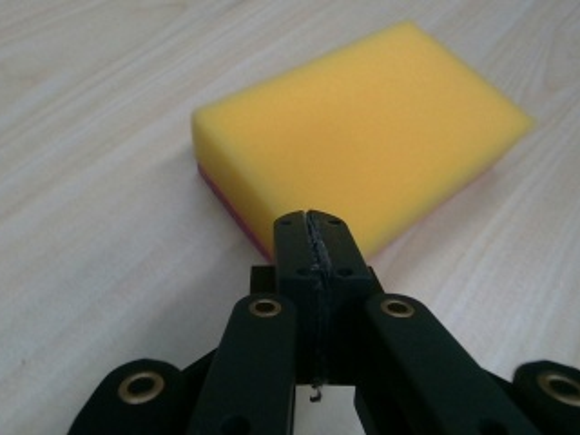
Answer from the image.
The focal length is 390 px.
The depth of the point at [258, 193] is 10.4 cm.
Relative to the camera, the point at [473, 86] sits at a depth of 15.6 cm.
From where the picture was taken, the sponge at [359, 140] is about 12.0 cm away.
